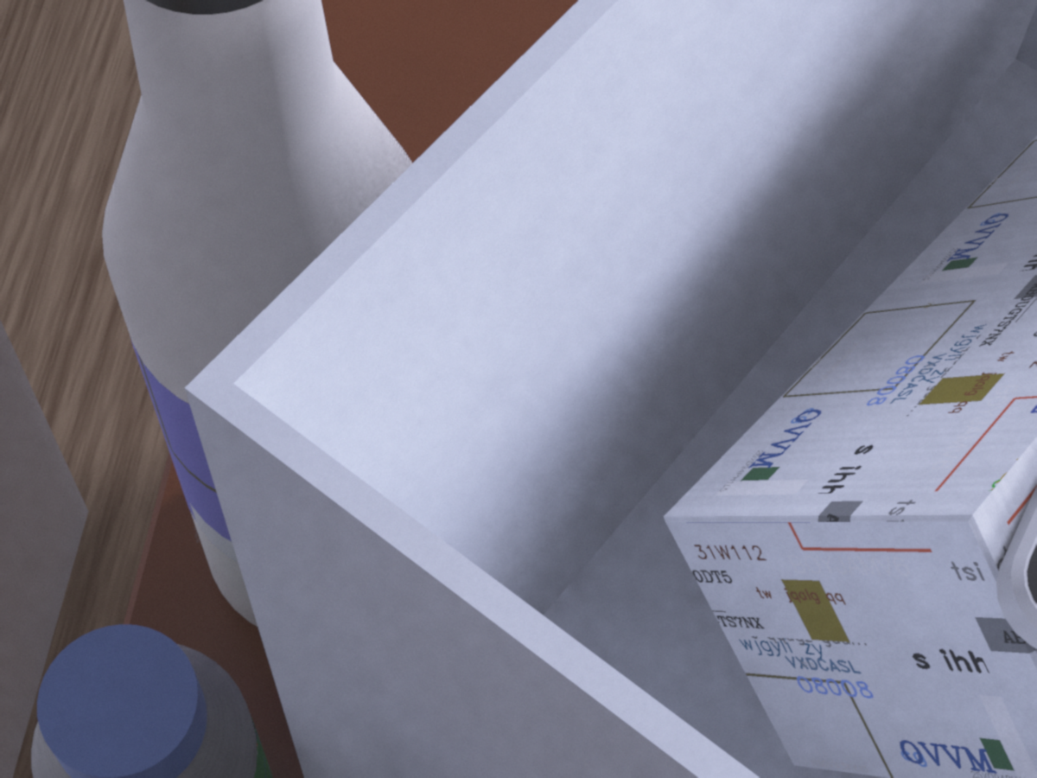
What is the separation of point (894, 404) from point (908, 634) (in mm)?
47

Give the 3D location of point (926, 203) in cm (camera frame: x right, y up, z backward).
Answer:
(11.3, 5.1, -50.6)

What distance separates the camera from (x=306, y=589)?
26.2cm

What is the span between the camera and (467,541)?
0.35 m

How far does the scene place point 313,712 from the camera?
1.052ft

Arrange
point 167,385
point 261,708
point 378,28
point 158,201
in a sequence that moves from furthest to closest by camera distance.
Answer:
point 378,28 > point 261,708 > point 167,385 > point 158,201

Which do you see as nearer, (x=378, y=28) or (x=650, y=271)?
(x=650, y=271)

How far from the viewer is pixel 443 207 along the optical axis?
251 mm

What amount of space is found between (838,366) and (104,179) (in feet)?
3.92

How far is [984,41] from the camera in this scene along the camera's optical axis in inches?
18.96

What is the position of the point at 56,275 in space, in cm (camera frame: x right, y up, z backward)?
(-36.5, 9.0, -144.9)

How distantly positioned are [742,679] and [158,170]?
0.21 metres

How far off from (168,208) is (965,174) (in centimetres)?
27.6

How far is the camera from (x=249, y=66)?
0.909 ft

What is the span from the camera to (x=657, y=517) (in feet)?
1.51

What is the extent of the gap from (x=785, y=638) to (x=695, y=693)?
88 millimetres

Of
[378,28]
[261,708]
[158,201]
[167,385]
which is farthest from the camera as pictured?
[378,28]

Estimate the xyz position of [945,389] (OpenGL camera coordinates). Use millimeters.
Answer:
(81, 0, -348)

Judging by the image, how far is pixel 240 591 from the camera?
16.95 inches

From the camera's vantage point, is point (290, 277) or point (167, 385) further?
point (167, 385)

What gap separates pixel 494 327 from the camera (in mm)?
297

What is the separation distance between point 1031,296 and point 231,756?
0.601 feet
